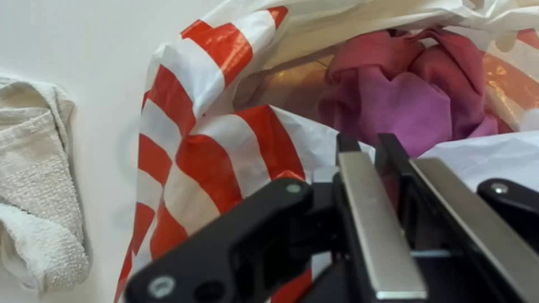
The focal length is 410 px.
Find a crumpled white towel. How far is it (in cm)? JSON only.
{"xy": [4, 179], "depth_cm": 36.8}
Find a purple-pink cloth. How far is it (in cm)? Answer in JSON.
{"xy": [404, 102], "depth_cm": 27.4}
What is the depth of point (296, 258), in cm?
11.9
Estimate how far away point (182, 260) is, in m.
0.086
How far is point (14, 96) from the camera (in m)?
0.391
